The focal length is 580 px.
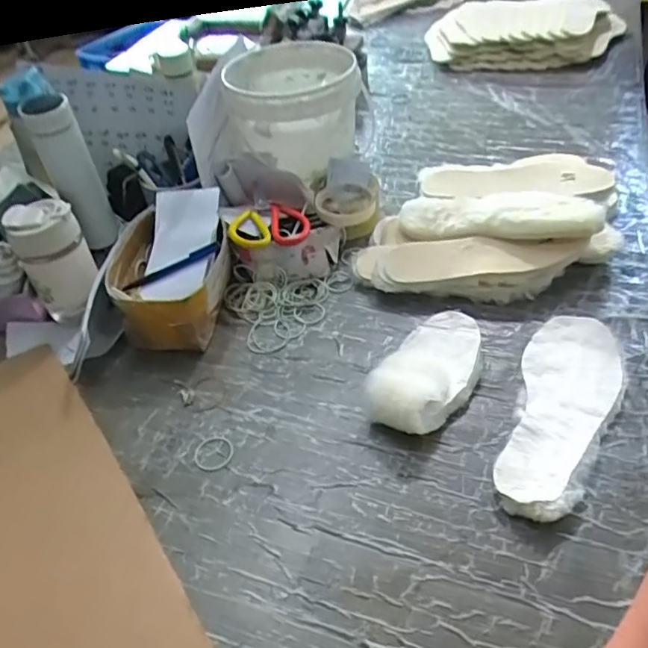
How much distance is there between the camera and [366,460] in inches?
23.44

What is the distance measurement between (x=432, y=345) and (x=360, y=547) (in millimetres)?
255

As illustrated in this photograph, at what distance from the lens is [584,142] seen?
0.991 meters

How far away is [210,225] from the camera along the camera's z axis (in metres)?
0.744

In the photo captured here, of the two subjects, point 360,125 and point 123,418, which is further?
point 360,125

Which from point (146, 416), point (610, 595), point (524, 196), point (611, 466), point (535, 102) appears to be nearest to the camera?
point (610, 595)

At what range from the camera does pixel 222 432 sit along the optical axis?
636mm

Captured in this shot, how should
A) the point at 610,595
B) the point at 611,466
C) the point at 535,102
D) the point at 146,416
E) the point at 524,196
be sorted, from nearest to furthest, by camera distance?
the point at 610,595, the point at 611,466, the point at 146,416, the point at 524,196, the point at 535,102

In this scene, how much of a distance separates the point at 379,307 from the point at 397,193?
0.264 meters

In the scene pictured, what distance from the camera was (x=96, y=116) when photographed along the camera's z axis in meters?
0.875

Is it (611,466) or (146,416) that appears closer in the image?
(611,466)

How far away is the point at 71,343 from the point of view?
29.17 inches

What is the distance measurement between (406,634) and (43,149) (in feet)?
2.336

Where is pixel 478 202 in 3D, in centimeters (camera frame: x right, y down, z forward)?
(20.4, -16.1, 76.9)

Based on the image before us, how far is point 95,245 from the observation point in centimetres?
86.8

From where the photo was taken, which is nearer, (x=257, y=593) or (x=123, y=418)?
(x=257, y=593)

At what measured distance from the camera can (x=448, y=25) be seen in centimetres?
116.0

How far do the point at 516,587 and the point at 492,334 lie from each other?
1.002 feet

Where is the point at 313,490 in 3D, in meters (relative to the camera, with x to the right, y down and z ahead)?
(-0.010, 0.165, 0.575)

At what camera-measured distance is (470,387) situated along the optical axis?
0.639 m

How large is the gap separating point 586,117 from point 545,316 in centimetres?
49.2

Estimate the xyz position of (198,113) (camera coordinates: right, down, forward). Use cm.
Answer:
(-16.7, -28.1, 77.6)

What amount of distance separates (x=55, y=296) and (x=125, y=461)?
261 millimetres
